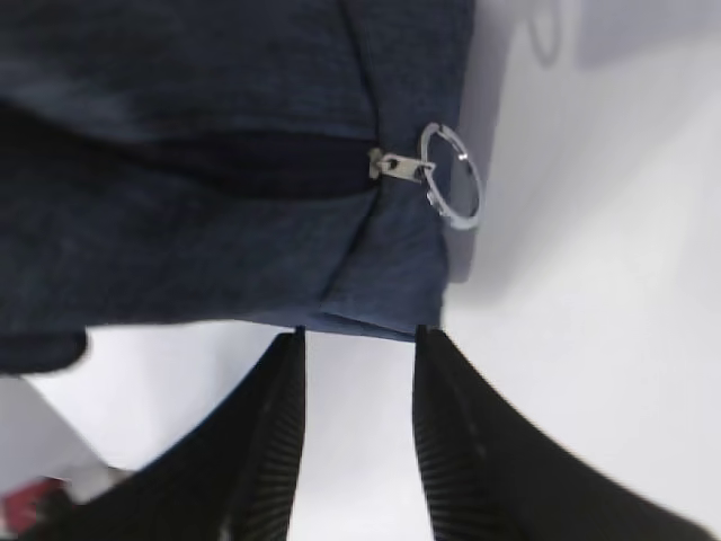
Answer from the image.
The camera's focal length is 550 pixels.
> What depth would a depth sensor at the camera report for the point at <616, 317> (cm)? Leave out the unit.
18.9
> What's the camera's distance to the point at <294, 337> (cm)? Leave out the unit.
11.0
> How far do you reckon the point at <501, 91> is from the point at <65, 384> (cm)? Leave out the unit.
45.7
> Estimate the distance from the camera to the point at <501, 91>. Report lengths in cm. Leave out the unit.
20.1
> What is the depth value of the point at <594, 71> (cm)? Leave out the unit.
18.1
